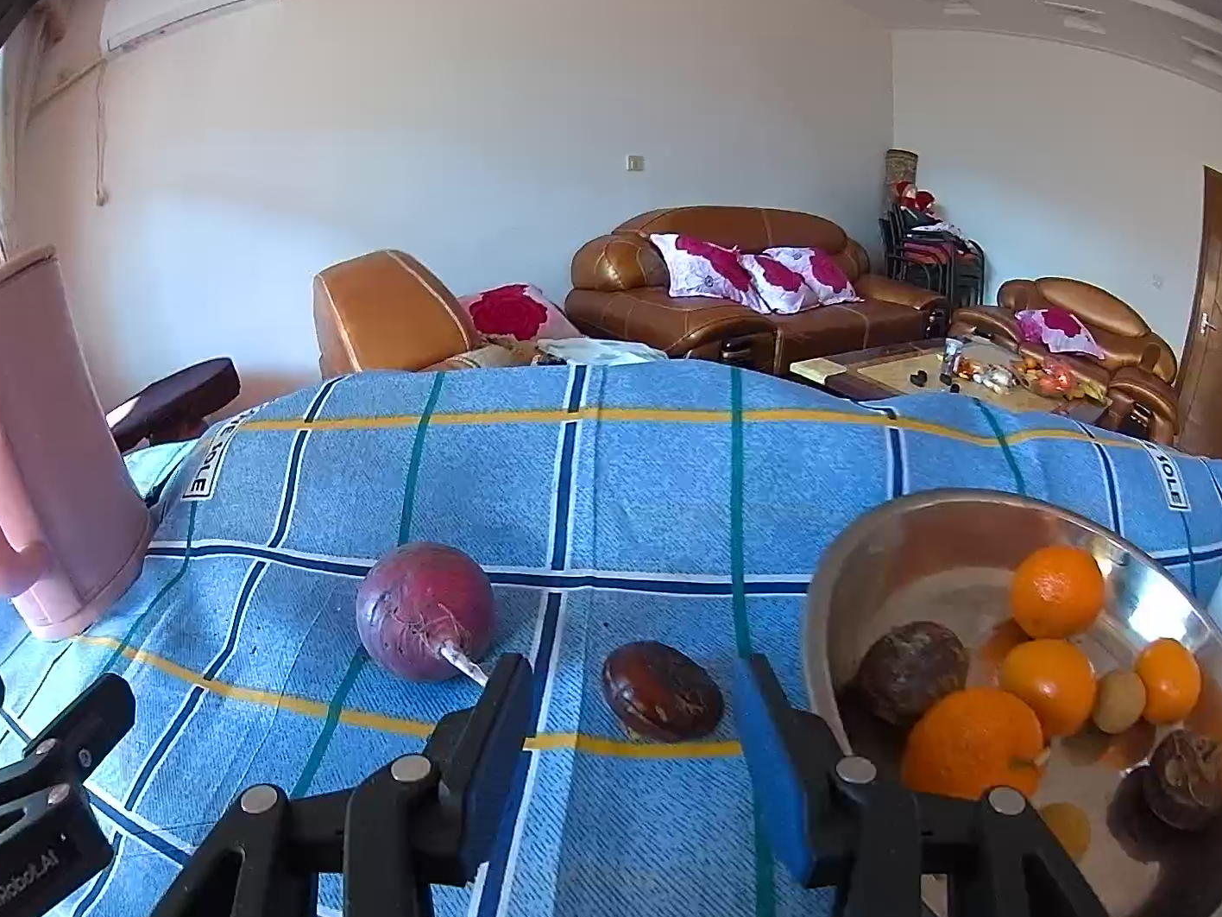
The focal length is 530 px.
the steel bowl near (931, 556) z distance from camera = 212mm
the dark fruit near (663, 697) depth = 152mm
width across the dark fruit near (663, 697) = 40mm
estimated 3D distance, the dark fruit near (663, 697) to the steel bowl near (931, 556) = 146mm
